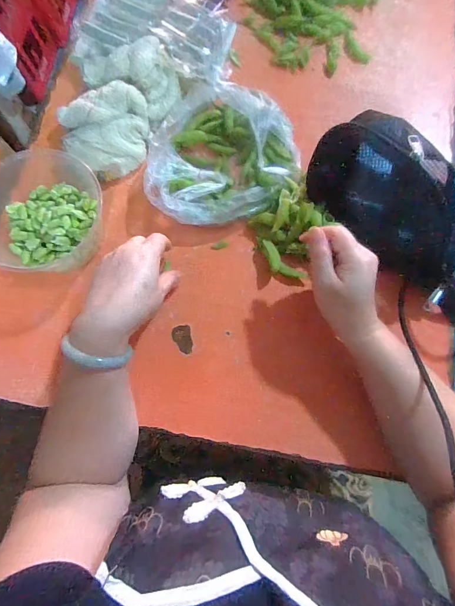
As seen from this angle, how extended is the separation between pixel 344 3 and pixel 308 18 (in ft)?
0.218

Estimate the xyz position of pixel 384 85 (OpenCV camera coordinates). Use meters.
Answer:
(0.231, -0.321, 0.491)

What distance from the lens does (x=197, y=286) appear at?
0.420 meters

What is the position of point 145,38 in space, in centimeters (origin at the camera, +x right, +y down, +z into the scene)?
(-10.9, -35.0, 44.3)

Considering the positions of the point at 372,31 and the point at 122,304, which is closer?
the point at 122,304

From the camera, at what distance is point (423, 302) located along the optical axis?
40.4 centimetres

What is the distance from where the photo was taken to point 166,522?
272mm

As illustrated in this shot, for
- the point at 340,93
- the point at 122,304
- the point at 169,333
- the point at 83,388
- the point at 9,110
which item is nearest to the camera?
the point at 122,304

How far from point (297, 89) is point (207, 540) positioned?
0.558 metres

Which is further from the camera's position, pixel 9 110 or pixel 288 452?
pixel 9 110

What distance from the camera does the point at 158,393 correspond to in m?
0.389

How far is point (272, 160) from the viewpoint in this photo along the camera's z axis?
44.0cm

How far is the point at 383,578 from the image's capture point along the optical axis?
0.775 ft

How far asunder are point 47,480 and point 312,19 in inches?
27.41

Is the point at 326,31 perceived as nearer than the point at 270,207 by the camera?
No

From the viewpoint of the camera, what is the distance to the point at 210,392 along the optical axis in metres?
0.397

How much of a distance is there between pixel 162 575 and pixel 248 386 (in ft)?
0.667

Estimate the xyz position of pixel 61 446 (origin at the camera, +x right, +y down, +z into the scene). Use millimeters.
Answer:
(-165, 142, 339)

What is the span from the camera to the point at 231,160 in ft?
1.505

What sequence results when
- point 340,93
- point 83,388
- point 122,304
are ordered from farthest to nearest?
point 340,93 > point 83,388 > point 122,304

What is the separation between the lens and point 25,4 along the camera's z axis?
1.248m

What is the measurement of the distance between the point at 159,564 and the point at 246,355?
0.717 ft

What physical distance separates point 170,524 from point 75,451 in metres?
0.134
